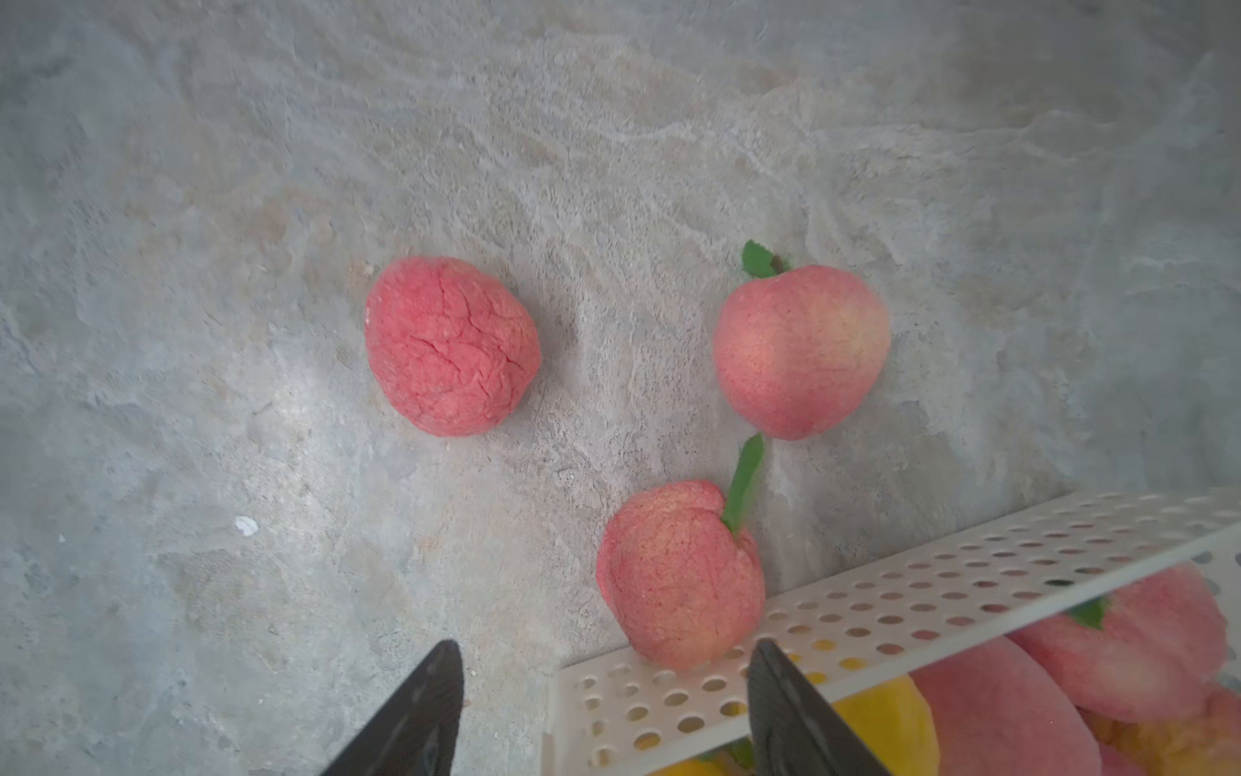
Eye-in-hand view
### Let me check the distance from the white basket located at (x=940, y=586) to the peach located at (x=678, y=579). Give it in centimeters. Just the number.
11.2

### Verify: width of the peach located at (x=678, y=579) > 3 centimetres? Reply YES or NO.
YES

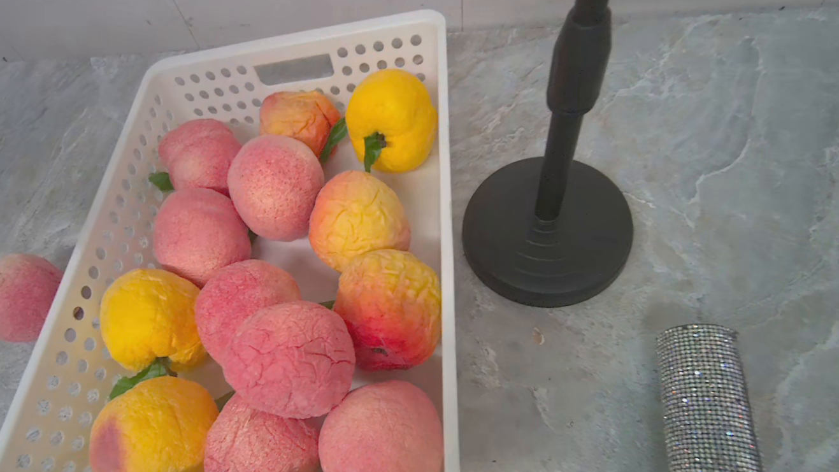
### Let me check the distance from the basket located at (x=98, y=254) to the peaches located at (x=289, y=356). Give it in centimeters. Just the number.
19.6

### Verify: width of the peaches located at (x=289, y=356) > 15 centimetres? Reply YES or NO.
NO

